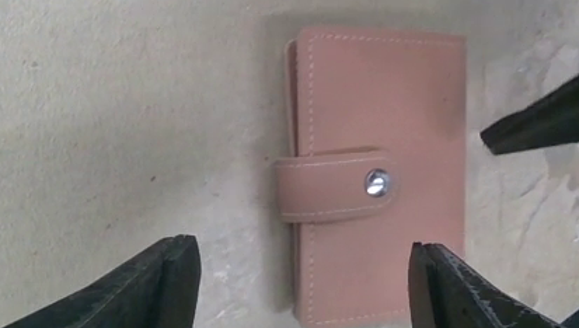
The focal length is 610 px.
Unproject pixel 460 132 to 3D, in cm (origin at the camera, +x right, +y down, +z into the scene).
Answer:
(6.7, -1.2, 23.1)

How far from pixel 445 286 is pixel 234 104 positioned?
0.386ft

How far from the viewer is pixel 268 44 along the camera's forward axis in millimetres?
213

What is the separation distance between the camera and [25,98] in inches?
7.06

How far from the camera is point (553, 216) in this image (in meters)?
0.291

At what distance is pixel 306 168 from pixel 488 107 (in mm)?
109

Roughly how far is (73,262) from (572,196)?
236 millimetres

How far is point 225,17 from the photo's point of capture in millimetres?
205

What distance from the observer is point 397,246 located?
0.223 m

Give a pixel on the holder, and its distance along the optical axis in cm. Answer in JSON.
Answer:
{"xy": [299, 262], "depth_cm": 21.1}

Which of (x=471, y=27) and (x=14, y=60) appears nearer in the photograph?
(x=14, y=60)

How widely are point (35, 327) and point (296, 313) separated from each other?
0.435 ft

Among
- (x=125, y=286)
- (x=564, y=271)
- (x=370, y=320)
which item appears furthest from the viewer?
(x=564, y=271)

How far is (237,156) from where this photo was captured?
211 millimetres

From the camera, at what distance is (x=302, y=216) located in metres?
0.205

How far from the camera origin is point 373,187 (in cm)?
21.0

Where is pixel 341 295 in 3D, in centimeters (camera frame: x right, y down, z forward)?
(1.9, 4.7, 21.5)

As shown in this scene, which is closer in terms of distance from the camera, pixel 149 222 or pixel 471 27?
pixel 149 222
